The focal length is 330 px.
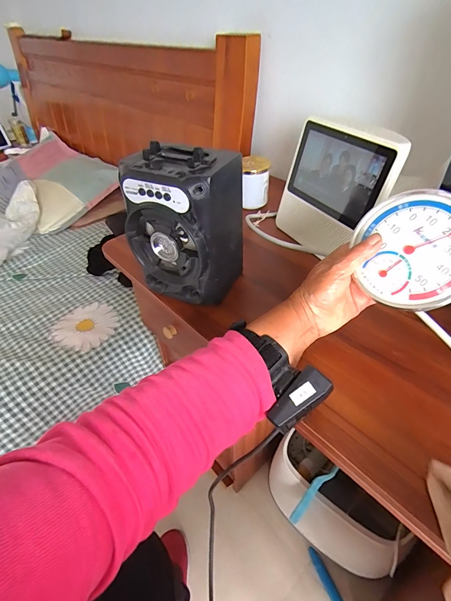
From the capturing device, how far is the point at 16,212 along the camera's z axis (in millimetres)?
1137

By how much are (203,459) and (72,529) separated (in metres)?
0.116

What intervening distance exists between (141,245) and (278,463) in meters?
0.634

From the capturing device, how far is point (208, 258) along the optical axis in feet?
1.334

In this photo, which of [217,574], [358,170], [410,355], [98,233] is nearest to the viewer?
[410,355]

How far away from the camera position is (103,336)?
779mm

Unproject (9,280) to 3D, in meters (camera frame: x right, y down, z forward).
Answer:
(-0.635, -0.059, 0.974)

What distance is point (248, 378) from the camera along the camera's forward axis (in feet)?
1.016

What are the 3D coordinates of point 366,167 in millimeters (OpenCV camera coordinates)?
(190, -178, 445)

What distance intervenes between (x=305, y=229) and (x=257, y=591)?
32.56 inches

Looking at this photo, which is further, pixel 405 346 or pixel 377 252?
pixel 405 346

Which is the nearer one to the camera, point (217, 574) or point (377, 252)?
point (377, 252)

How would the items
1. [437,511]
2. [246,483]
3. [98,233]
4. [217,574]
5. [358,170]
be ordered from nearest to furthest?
1. [437,511]
2. [358,170]
3. [217,574]
4. [246,483]
5. [98,233]

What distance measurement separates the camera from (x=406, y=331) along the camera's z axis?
416mm

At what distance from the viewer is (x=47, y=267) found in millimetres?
1002

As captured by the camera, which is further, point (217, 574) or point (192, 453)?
point (217, 574)

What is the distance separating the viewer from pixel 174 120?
87.9 centimetres

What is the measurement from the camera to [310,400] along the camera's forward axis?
321 mm

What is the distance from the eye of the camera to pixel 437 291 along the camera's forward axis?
32.1 centimetres

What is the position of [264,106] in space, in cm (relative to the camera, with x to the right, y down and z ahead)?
(8.5, -42.8, 72.9)

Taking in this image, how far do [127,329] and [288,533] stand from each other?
0.655 metres

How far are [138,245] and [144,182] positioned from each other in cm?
9.7

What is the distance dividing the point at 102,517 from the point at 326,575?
812 millimetres
